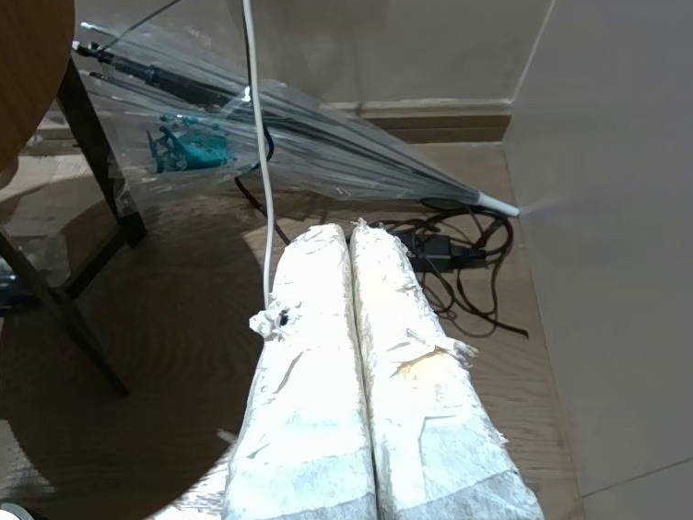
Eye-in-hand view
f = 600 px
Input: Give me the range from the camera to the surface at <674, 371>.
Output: 503mm
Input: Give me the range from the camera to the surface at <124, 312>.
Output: 762mm
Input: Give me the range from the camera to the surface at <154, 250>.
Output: 808mm
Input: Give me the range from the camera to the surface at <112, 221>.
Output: 841mm
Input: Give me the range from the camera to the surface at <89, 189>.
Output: 868mm
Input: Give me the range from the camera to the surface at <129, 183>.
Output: 726mm
